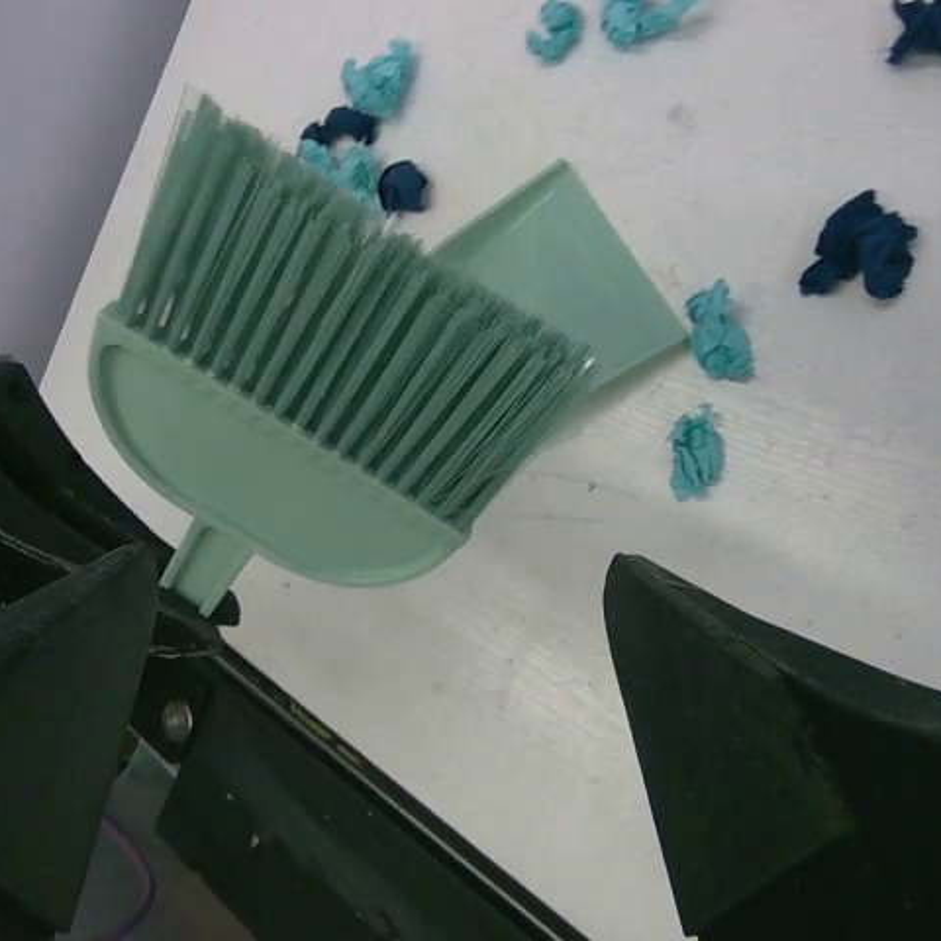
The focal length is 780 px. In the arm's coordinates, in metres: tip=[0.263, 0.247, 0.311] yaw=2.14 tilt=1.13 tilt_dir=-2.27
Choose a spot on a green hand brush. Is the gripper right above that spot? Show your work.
Green hand brush: pixel (310, 387)
Where the gripper would land: (694, 589)
Error right in the picture ≈ -0.043 m
Error up in the picture ≈ 0.049 m
Picture right, in the arm's axes = (cos(yaw), sin(yaw)) = (cos(2.14), sin(2.14)) = (-0.539, 0.842)
Picture up, in the arm's axes = (-sin(yaw), cos(yaw)) = (-0.842, -0.539)
Move = error right × picture right + error up × picture up = -0.043 × (-0.539, 0.842) + 0.049 × (-0.842, -0.539) = (-0.018, -0.063) m
Target = tip + move = (0.263, 0.247) + (-0.018, -0.063) = (0.245, 0.184) m
Distance to move = √((-0.018)² + (-0.063)²) = 0.066 m
Lined up (within 0.02 m)? 0.066 ≥ 0.02, so no
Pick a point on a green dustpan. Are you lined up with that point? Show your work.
Green dustpan: pixel (545, 249)
Where the gripper would land: (694, 589)
Error right in the picture ≈ -0.075 m
Error up in the picture ≈ 0.209 m
Picture right, in the arm's axes = (cos(yaw), sin(yaw)) = (cos(2.14), sin(2.14)) = (-0.539, 0.842)
Picture up, in the arm's axes = (-sin(yaw), cos(yaw)) = (-0.842, -0.539)
Move = error right × picture right + error up × picture up = -0.075 × (-0.539, 0.842) + 0.209 × (-0.842, -0.539) = (-0.136, -0.176) m
Target = tip + move = (0.263, 0.247) + (-0.136, -0.176) = (0.127, 0.071) m
Distance to move = √((-0.136)² + (-0.176)²) = 0.222 m
Lined up (within 0.02 m)? 0.222 ≥ 0.02, so no
